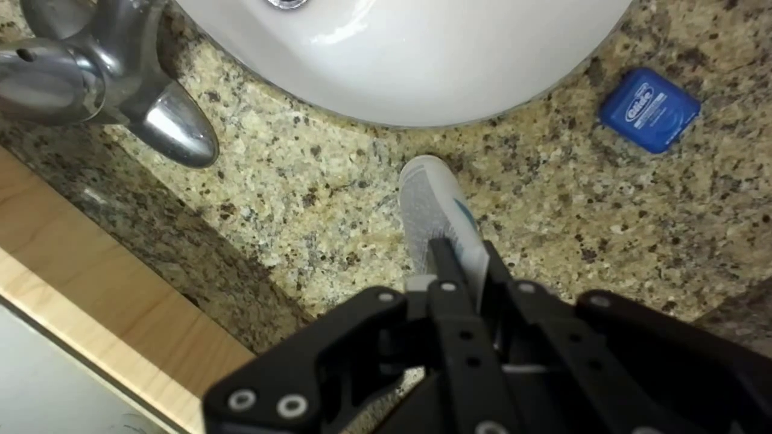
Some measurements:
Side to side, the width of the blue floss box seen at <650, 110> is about 5.2 centimetres.
